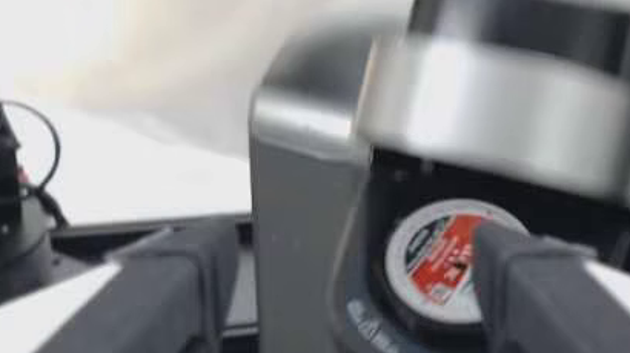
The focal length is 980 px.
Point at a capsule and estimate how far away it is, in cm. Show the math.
Position in the image: (446, 252)
Opposite edges: (416, 313), (475, 200)
Size in the image = sqrt((475 - 416)^2 + (313 - 200)^2) = 127 px
Actual size ≈ 4.1 cm
Distance = focal length * actual size / size in the image = 980 * 4.1 / 127 = 31.6 cm
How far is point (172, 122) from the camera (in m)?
1.034
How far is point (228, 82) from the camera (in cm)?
100.7
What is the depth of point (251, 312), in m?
0.750
